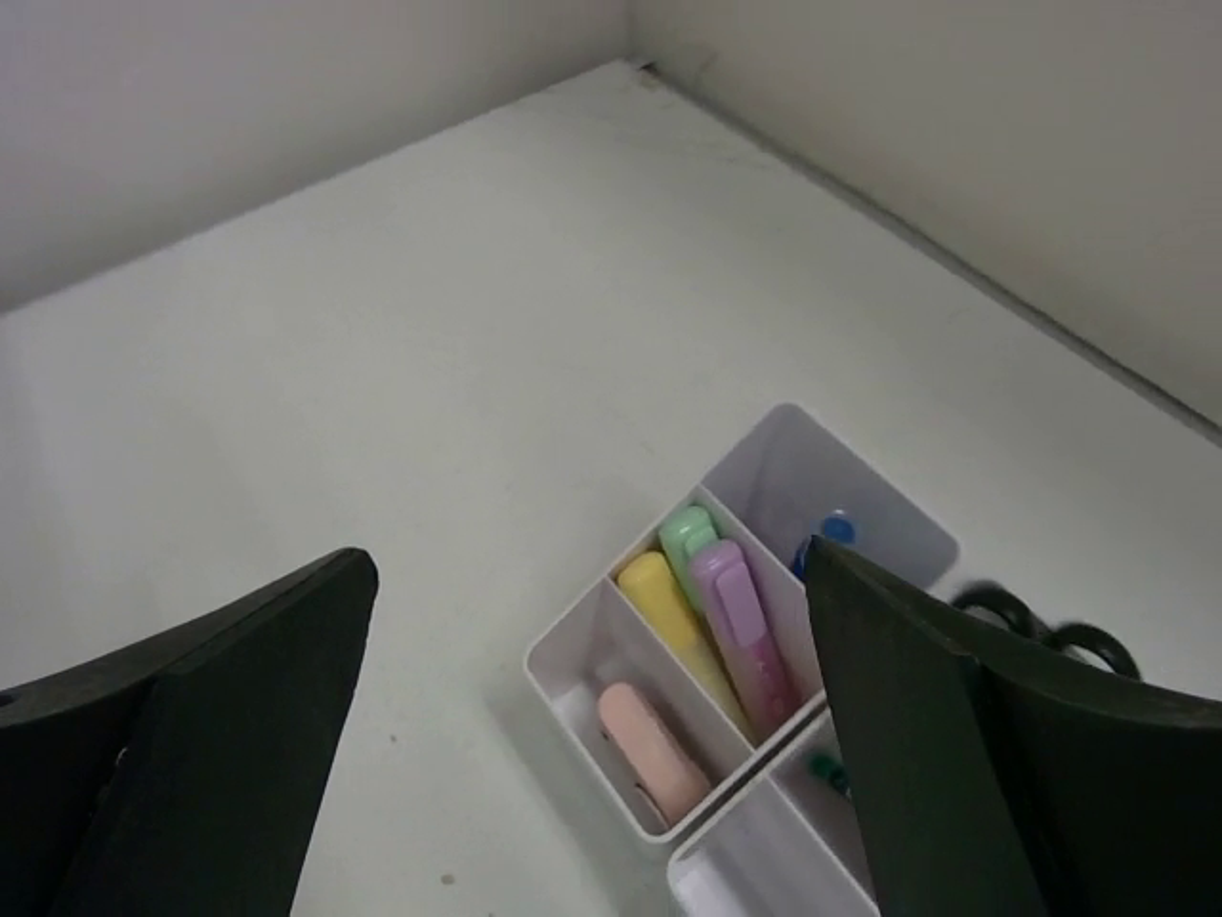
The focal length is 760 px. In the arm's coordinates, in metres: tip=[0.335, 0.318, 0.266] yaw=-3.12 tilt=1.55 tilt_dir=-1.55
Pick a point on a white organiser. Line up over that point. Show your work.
White organiser: pixel (774, 845)
Going straight down, the gripper lands at: (612, 798)
Offset right in the image ≈ 0.062 m
Offset up in the image ≈ -0.012 m
Image right, in the arm's axes = (cos(yaw), sin(yaw)) = (cos(-3.12), sin(-3.12)) = (-1.000, -0.022)
Image up, in the arm's axes = (-sin(yaw), cos(yaw)) = (0.022, -1.000)
Move = offset right × image right + offset up × image up = 0.062 × (-1.000, -0.022) + (-0.012) × (0.022, -1.000) = (-0.062, 0.011) m
New position = tip + move = (0.335, 0.318) + (-0.062, 0.011) = (0.273, 0.329) m
Length of the move = √((-0.062)² + 0.011²) = 0.063 m
Lined up before moving (within 0.02 m)? 0.063 ≥ 0.02, so no
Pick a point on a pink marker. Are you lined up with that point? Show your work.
Pink marker: pixel (718, 568)
Going straight down, the gripper lands at: (612, 798)
Offset right in the image ≈ 0.043 m
Offset up in the image ≈ 0.075 m
Image right, in the arm's axes = (cos(yaw), sin(yaw)) = (cos(-3.12), sin(-3.12)) = (-1.000, -0.022)
Image up, in the arm's axes = (-sin(yaw), cos(yaw)) = (0.022, -1.000)
Move = offset right × image right + offset up × image up = 0.043 × (-1.000, -0.022) + 0.075 × (0.022, -1.000) = (-0.041, -0.076) m
New position = tip + move = (0.335, 0.318) + (-0.041, -0.076) = (0.294, 0.242) m
Length of the move = √((-0.041)² + (-0.076)²) = 0.086 m
Lined up (within 0.02 m)? 0.086 ≥ 0.02, so no
